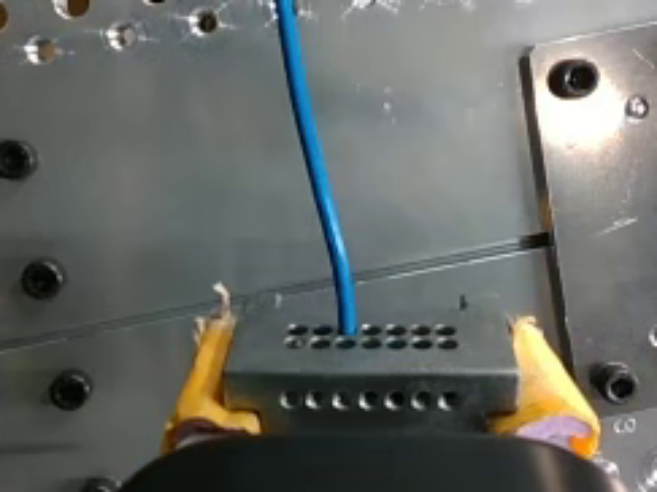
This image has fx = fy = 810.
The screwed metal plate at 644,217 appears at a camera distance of 207 millimetres.
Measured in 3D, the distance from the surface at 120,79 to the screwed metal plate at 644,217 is 137 millimetres.
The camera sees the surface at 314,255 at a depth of 210 millimetres.
